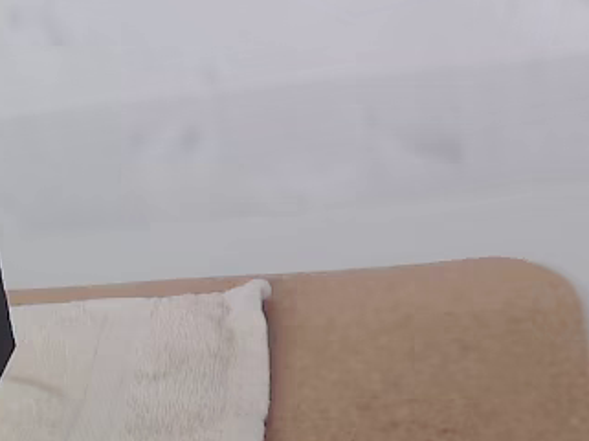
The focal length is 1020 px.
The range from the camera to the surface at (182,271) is 49.1 centimetres.
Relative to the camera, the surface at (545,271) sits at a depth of 43.8 centimetres.
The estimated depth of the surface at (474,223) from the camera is 48.1 centimetres.
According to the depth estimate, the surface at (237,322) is 44.2 centimetres from the camera.
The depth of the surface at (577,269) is 43.8 centimetres.
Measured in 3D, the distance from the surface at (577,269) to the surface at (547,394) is 8.1 centimetres.
